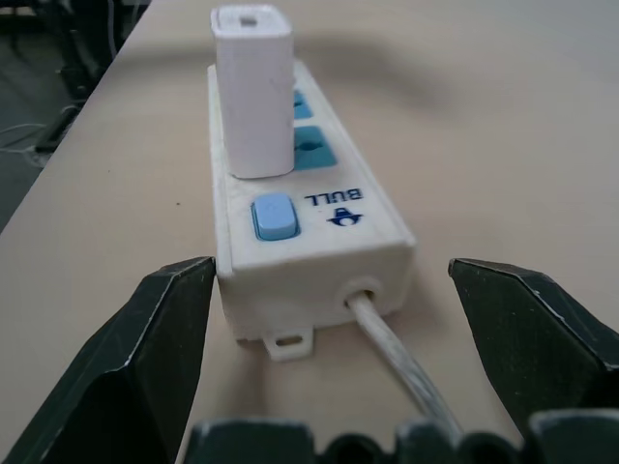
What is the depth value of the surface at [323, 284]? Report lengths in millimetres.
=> 116mm.
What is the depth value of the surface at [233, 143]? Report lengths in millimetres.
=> 132mm.
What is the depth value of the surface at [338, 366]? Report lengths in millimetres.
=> 126mm.
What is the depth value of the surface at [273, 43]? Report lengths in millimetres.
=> 114mm.
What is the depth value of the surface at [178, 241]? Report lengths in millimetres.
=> 171mm.
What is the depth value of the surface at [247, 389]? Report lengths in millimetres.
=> 120mm.
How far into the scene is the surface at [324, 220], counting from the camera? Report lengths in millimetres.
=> 120mm.
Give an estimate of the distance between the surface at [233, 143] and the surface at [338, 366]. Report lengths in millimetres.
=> 84mm.
